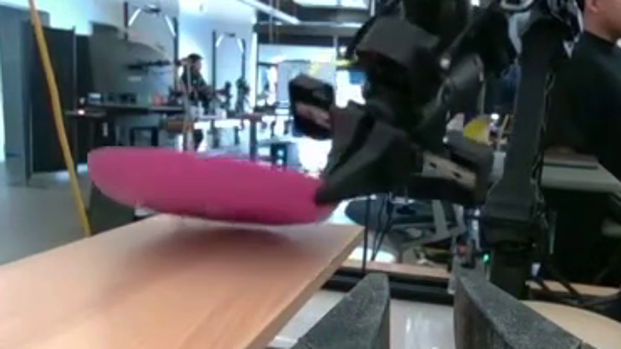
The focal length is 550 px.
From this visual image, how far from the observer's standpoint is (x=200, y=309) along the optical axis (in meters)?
0.321

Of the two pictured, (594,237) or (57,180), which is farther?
(57,180)

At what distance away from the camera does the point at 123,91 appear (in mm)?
4148

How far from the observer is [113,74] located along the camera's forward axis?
4.133 meters

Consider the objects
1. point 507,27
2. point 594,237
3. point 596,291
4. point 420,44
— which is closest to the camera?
point 420,44

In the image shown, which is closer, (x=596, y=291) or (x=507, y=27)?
(x=507, y=27)

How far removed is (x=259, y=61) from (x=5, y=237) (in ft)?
7.817

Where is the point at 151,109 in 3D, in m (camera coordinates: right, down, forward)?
(-1.125, -0.457, 4.107)

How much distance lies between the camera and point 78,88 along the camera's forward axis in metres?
4.133

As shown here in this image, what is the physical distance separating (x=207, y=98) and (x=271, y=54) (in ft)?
2.204

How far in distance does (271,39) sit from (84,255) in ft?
15.380

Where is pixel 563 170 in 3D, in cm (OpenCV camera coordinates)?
(54.8, -1.0, 112.8)

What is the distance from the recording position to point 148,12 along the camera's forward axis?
508.5cm

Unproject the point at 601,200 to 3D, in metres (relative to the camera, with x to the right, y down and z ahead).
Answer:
(0.548, 0.047, 0.965)

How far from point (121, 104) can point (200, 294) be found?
12.911 ft

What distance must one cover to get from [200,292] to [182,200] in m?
0.089

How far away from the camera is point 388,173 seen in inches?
16.04

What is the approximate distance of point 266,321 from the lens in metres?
0.303

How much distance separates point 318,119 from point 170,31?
16.116ft

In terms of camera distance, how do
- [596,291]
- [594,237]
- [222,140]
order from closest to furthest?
[596,291] < [594,237] < [222,140]

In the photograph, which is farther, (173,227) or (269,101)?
(269,101)

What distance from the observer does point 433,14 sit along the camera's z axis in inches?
16.68

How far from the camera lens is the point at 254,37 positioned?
4.940 meters
